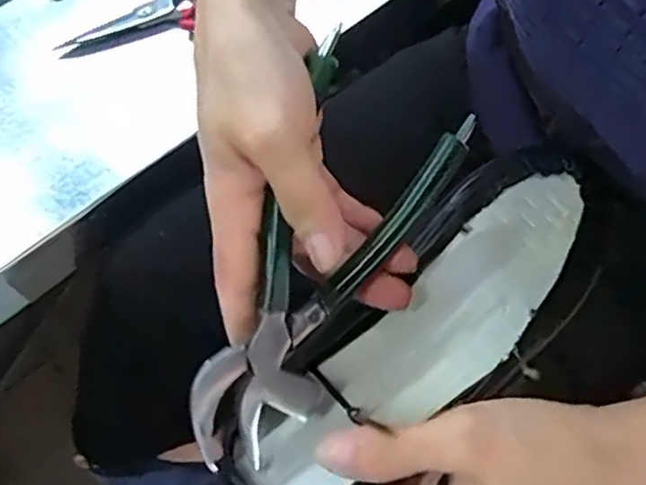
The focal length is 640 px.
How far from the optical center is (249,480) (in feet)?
0.924

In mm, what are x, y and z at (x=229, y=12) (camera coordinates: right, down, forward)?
(-37, -91, 253)

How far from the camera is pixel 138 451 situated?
0.749 meters

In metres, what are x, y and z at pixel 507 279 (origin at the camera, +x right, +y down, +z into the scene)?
(0.090, 0.018, 0.311)

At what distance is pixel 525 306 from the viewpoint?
304mm

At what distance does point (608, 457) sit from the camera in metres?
0.225

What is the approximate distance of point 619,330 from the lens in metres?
0.398

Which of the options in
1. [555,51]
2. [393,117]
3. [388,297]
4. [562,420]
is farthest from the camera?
[393,117]

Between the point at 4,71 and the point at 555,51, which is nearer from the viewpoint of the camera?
the point at 555,51

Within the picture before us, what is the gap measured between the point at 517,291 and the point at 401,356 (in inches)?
2.55

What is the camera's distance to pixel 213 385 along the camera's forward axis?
0.881ft

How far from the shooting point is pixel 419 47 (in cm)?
55.4

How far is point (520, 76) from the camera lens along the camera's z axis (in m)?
0.434

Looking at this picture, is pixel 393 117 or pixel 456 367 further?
pixel 393 117

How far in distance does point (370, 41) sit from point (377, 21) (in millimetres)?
18

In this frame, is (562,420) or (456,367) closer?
(562,420)

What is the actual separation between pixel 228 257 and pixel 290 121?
66 millimetres

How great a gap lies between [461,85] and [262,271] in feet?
1.146

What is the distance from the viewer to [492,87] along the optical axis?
18.10 inches

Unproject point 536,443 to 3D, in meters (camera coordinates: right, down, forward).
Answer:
(0.076, 0.072, 0.227)

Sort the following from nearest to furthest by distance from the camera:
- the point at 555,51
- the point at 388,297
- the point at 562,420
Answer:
1. the point at 562,420
2. the point at 555,51
3. the point at 388,297

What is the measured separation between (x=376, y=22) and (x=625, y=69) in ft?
1.106

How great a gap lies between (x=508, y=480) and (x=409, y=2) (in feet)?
1.413
